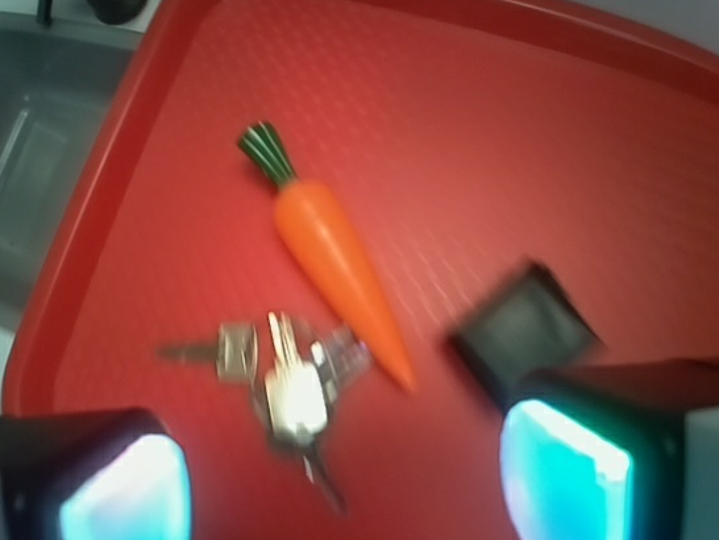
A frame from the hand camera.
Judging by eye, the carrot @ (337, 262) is 18.6 cm from the camera.
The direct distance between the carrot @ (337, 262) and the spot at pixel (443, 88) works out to 10.6 cm.
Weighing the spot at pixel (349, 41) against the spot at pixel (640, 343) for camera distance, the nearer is the spot at pixel (640, 343).
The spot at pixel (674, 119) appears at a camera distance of 21.5 cm.
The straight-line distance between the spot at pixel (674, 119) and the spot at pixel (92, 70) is 32.2 cm.
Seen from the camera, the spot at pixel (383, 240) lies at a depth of 20.3 cm.
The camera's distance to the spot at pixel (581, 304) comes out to 19.6 cm.
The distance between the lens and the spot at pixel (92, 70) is 24.4 cm.
